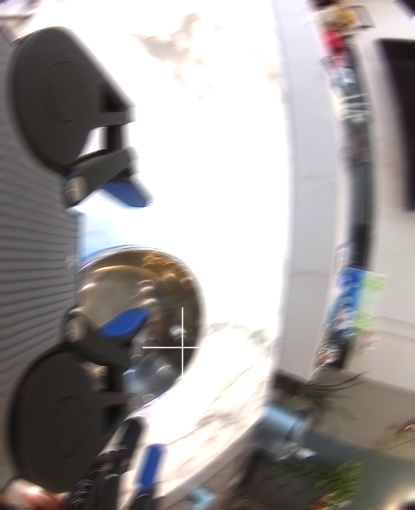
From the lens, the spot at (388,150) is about 100.3 cm away.
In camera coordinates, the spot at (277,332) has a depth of 48.9 cm.
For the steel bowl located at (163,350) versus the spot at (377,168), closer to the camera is the steel bowl located at (163,350).
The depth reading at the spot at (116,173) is 8.4 cm.
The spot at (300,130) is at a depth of 115.9 cm.
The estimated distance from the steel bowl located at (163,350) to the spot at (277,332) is 38.1 cm.
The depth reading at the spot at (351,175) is 125.5 cm.
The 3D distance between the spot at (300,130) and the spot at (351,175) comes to 45.5 cm.
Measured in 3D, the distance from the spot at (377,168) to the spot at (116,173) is 158.4 cm.
